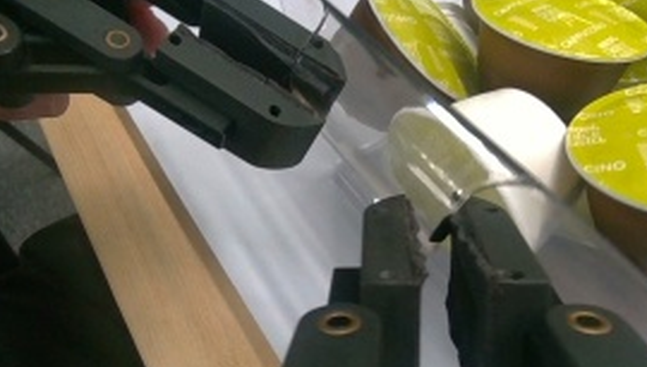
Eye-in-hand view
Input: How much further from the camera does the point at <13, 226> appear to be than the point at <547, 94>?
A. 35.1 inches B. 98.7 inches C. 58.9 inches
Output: A.
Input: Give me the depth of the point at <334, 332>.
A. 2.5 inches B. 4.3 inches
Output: A.
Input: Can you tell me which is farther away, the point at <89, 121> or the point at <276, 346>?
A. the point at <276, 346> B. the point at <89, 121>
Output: B.
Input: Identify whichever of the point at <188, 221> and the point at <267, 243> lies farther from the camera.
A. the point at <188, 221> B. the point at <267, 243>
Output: A.
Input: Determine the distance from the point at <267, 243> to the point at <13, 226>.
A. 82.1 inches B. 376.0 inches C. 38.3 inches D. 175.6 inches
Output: C.
